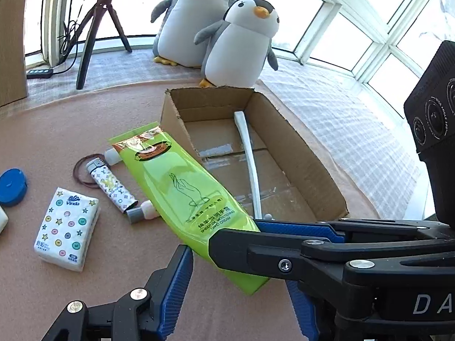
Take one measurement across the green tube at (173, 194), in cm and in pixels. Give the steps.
Physical size ≈ 4.0 cm
Endpoints: (156, 210), (203, 167)
Apparent size = √((203 - 156)² + (210 - 167)²) = 64 px
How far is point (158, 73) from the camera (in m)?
0.409
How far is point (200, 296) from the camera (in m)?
0.210
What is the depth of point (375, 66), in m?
1.150
